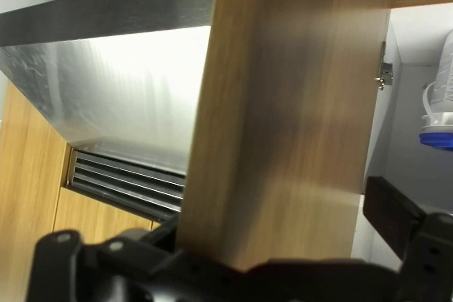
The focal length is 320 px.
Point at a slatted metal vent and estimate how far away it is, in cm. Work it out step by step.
Location: (141, 189)
Edges: (120, 206), (131, 162)
Apparent size = √((131 - 120)² + (206 - 162)²) = 45 px
True size ≈ 12.3 cm
Depth = focal length · true size / apparent size = 320 · 12.3 / 45 = 87.5 cm
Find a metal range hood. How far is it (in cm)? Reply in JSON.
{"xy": [99, 52], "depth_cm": 51.5}
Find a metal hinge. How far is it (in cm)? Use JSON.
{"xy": [386, 77], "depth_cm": 50.5}
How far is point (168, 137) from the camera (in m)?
0.667
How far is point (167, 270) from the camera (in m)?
0.090
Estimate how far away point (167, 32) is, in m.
0.407
